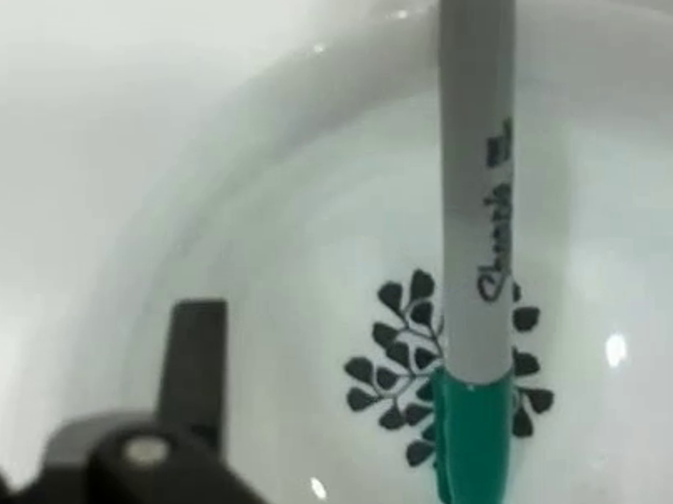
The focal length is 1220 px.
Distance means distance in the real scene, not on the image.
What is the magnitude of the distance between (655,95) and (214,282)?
0.08 meters

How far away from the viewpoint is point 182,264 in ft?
0.66

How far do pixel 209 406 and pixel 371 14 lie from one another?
0.434 feet

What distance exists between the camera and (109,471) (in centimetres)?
11.6

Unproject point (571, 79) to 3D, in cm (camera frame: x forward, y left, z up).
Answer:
(19.9, -3.7, 2.8)

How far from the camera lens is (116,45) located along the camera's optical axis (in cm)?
24.1

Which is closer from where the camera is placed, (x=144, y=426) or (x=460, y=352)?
(x=144, y=426)

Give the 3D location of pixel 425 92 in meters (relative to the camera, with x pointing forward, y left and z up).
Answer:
(0.208, -0.015, 0.027)

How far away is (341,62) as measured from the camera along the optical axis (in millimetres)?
186

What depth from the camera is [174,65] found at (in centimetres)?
24.3

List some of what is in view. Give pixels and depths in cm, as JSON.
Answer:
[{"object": "slim grey-and-green marker", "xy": [476, 197], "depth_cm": 19.0}]

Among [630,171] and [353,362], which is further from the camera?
[353,362]

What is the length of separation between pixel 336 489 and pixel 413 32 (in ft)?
0.35

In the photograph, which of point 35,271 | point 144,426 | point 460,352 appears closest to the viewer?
point 144,426

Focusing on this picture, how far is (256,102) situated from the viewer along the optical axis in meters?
0.18

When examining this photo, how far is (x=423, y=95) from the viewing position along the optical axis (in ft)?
0.69

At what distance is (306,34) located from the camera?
24.5 cm

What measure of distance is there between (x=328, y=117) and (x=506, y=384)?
0.06 metres
